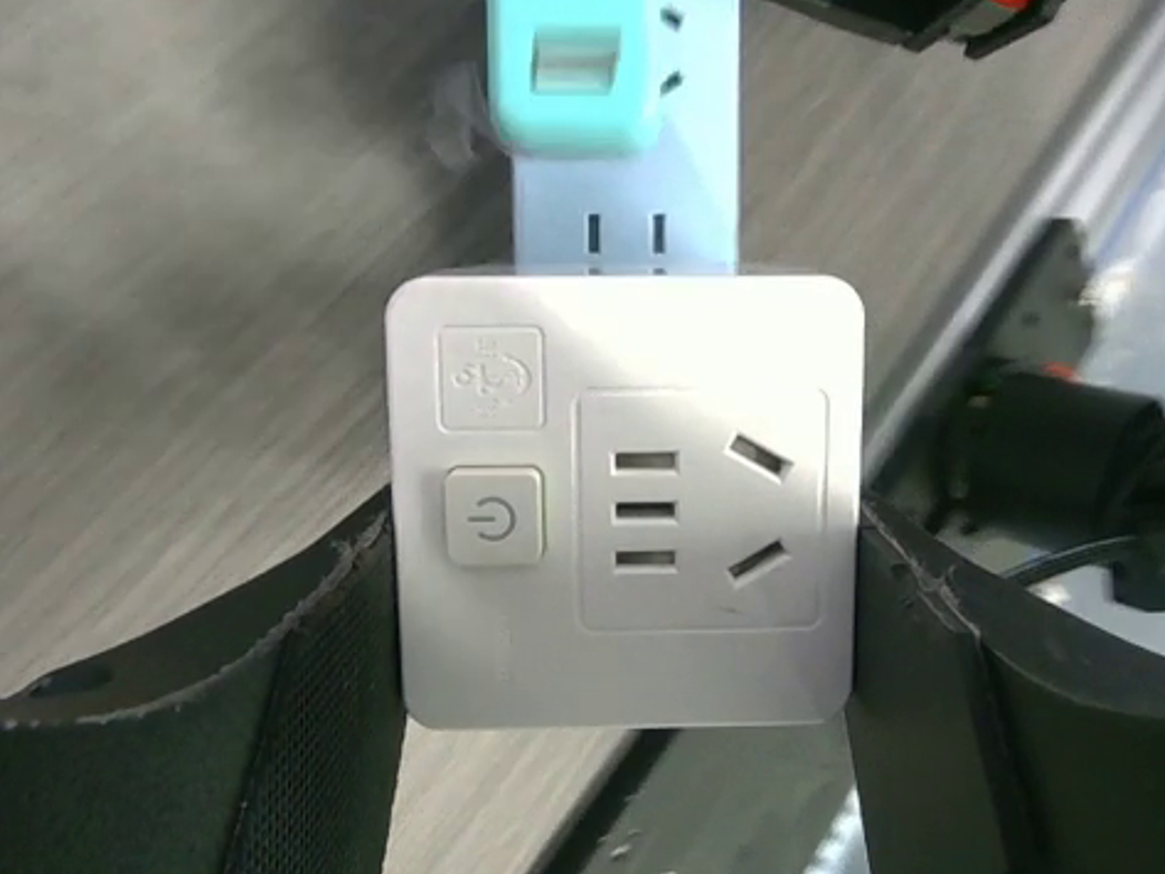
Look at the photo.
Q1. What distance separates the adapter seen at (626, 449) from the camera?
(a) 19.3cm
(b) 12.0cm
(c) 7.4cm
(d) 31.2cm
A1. (b) 12.0cm

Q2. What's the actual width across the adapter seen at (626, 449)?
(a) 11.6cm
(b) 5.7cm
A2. (b) 5.7cm

